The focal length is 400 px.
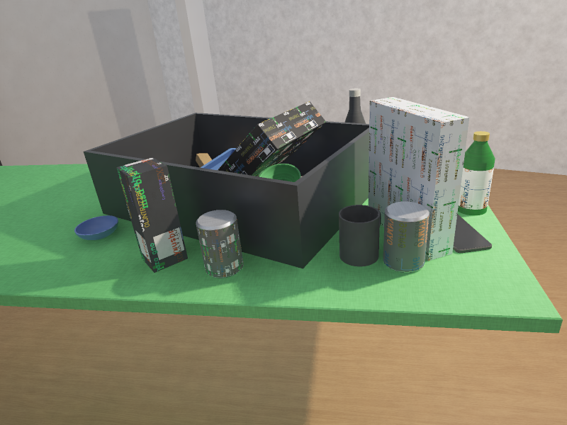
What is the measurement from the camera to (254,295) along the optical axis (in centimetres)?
69.5

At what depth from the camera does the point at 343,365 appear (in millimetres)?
1555

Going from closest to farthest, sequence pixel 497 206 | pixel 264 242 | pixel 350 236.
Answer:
pixel 350 236 → pixel 264 242 → pixel 497 206

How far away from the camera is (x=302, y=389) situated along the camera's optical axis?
4.828 ft

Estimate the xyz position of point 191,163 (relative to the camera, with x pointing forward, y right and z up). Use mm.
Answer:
(1280, -295, 157)

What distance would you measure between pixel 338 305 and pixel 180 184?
41.3 cm

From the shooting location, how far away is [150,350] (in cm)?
171.0

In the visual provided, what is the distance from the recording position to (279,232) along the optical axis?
74.7 centimetres

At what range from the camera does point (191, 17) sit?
245.8cm

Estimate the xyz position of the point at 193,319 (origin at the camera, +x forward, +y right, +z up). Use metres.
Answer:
(1.865, -0.420, -0.496)

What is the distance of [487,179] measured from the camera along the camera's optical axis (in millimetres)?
846

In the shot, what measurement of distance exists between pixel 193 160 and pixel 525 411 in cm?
136.4

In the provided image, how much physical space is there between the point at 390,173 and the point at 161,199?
445 mm

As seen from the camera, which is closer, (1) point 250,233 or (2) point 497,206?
(1) point 250,233

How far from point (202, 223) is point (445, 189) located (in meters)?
0.426

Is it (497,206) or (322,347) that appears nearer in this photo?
(322,347)

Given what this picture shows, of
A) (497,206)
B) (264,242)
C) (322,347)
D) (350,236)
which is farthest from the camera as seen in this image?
(497,206)

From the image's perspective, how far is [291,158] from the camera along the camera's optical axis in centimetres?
114.0

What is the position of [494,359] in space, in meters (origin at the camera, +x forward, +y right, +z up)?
(1.520, 0.798, -0.557)

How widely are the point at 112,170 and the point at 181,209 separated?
21.6 centimetres

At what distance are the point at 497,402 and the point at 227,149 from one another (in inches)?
48.77

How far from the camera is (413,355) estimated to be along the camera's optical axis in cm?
156.7

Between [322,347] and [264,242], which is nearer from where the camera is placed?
[264,242]
